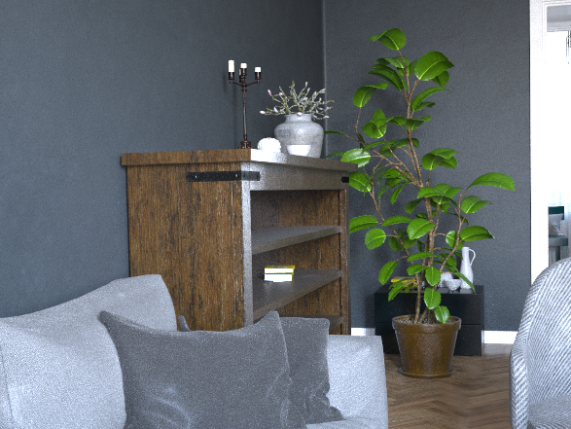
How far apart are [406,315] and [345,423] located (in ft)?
8.89

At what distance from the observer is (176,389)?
192 centimetres

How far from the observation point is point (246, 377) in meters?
2.04

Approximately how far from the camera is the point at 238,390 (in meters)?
2.01

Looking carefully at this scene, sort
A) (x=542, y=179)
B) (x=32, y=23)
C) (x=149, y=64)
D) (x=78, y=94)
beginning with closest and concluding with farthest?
(x=32, y=23) → (x=78, y=94) → (x=149, y=64) → (x=542, y=179)

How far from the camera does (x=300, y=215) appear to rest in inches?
182

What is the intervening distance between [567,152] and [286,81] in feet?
19.0

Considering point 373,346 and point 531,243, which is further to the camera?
point 531,243

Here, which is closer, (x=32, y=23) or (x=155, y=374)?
(x=155, y=374)

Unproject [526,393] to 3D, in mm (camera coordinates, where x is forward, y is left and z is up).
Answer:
(2326, -650, -483)

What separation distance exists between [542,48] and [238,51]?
2.35 meters

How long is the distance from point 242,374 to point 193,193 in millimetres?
955

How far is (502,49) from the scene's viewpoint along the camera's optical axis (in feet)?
18.6

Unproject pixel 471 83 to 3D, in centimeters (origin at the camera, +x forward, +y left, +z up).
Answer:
(573, -122, 86)

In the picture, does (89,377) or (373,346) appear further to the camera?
(373,346)

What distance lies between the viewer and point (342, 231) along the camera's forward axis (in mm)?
4497

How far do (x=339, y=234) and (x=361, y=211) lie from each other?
1.40 metres

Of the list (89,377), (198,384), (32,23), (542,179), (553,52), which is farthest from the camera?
(553,52)

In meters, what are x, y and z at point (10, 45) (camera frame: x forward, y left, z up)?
(2.27, 0.73, 0.45)

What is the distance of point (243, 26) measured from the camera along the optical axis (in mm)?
4245

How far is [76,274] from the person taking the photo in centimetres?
259

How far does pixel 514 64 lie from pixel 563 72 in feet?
15.1

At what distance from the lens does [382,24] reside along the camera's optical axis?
231 inches
